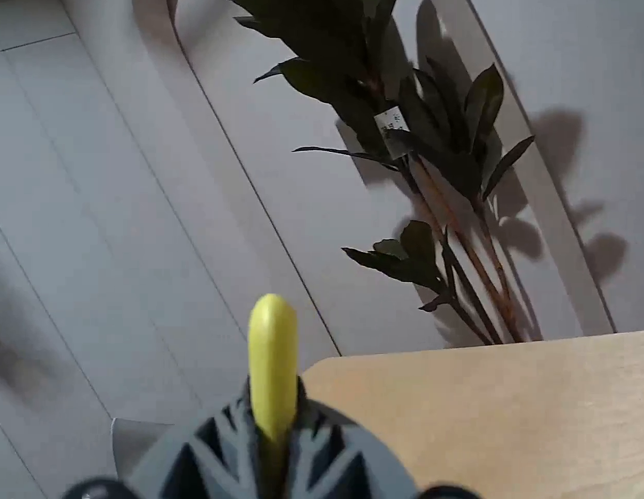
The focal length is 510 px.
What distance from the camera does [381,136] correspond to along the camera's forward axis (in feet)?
4.385

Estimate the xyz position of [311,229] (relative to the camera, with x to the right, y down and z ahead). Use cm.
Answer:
(-3.9, -8.8, 222.6)

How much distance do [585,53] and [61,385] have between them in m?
2.236

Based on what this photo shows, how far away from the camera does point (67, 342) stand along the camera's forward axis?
2078mm

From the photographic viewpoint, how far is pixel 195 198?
7.883 feet

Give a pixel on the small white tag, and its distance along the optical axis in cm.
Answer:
(391, 122), 133.8 cm

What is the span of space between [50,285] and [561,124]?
204.2 cm

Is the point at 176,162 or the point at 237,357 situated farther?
the point at 237,357

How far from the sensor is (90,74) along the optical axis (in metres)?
2.401

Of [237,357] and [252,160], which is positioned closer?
[252,160]

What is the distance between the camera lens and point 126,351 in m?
2.225

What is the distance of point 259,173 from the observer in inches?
91.01

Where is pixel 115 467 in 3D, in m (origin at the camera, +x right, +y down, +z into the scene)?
(-0.892, 0.957, 2.061)

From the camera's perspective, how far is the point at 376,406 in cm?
46.6

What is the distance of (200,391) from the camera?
2.402 meters

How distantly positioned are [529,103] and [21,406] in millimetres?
2177

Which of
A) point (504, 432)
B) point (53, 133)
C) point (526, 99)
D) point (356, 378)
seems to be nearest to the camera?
point (504, 432)

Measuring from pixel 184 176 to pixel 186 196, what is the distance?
0.107 m
